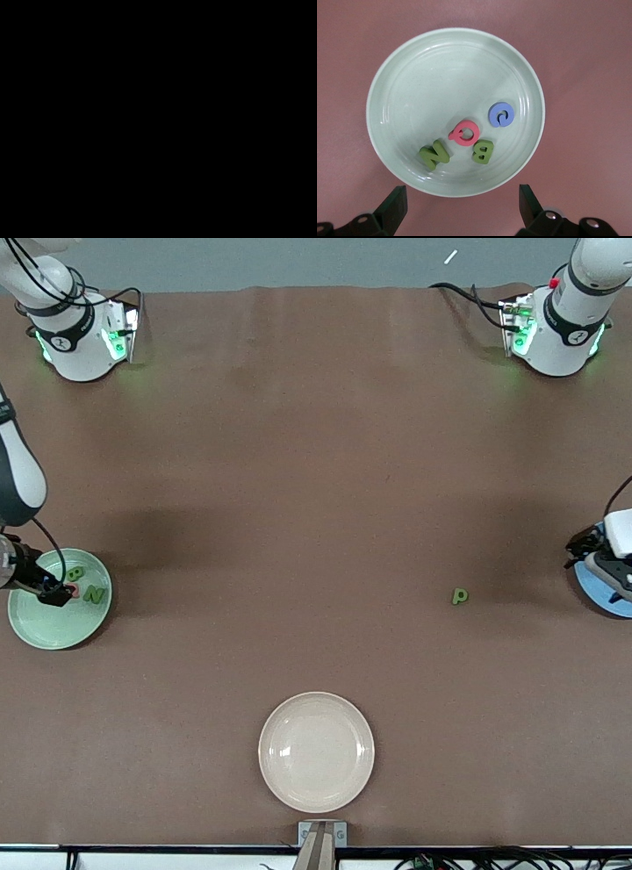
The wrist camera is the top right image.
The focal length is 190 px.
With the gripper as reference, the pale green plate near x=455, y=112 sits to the left.
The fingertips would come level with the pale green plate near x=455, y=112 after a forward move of 0.076 m.
